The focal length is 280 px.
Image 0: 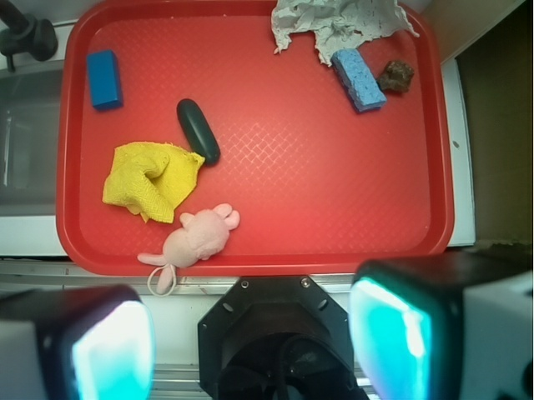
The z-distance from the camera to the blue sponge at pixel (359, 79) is 0.29 metres.
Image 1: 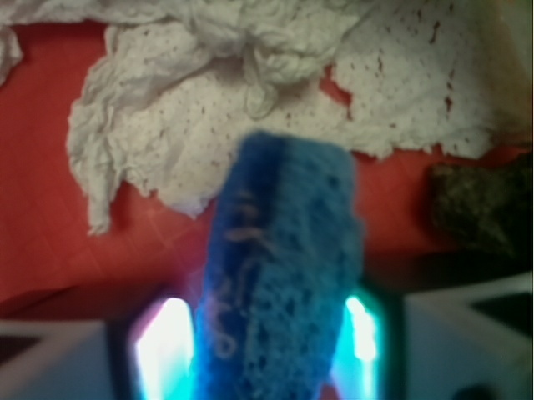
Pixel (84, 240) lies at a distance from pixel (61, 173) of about 0.02 metres.
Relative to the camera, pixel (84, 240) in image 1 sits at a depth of 0.07 metres.
